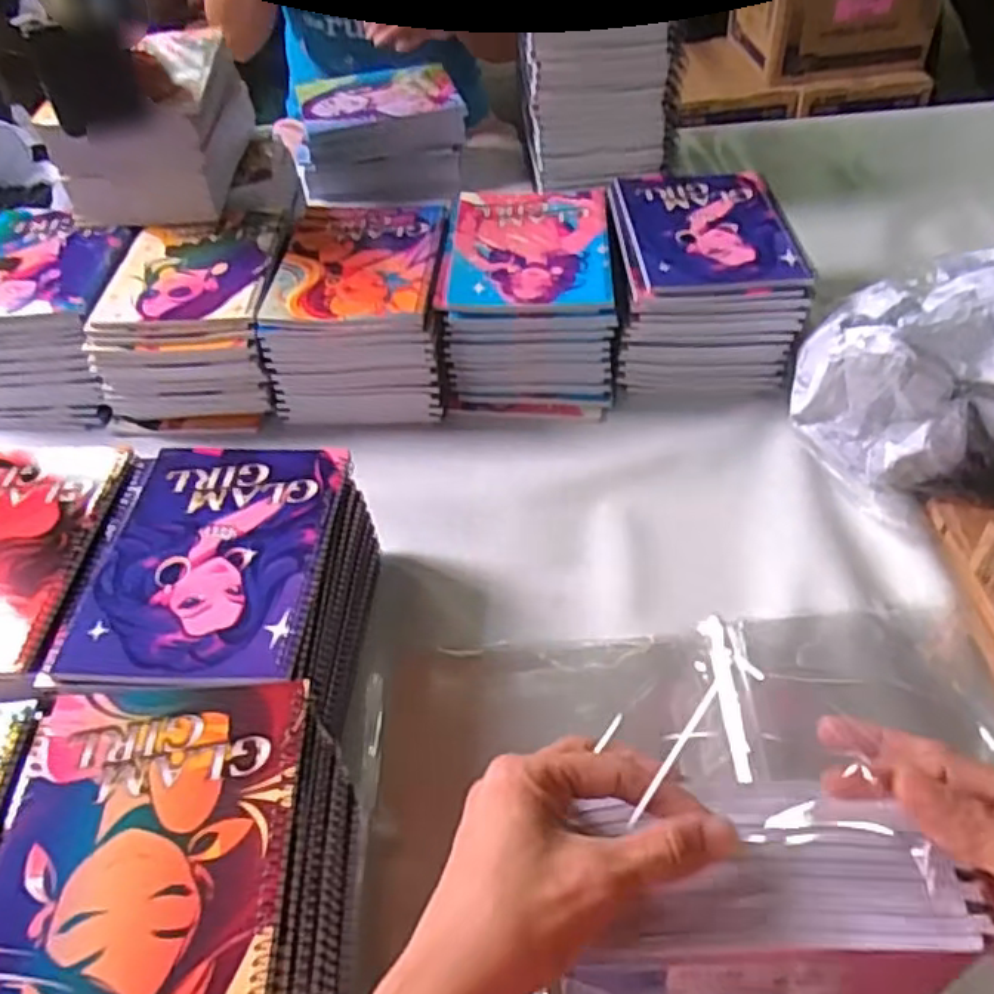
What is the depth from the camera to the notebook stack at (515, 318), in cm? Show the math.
Edge pixels: (527, 191), (527, 415)
Real size across the line of sight: about 22.4 cm
Apparent size = 415 - 191 = 224 px
Focal length: about 830 px
Depth = focal length * real size / apparent size = 830 * 22.4 / 224 = 83.0 cm
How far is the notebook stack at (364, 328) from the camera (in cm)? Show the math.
Edge pixels: (351, 207), (351, 425)
Real size across the line of sight: about 21.8 cm
Apparent size = 425 - 207 = 218 px
Depth = focal length * real size / apparent size = 830 * 21.8 / 218 = 83.0 cm
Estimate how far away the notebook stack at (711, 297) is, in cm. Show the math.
Edge pixels: (711, 175), (711, 395)
Real size across the line of sight: about 21.9 cm
Apparent size = 395 - 175 = 220 px
Depth = focal length * real size / apparent size = 830 * 21.9 / 220 = 82.6 cm
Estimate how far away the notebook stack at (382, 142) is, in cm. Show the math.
Edge pixels: (303, 134), (466, 134)
Real size across the line of sight: about 21.1 cm
Apparent size = 466 - 303 = 163 px
Depth = focal length * real size / apparent size = 830 * 21.1 / 163 = 107.4 cm
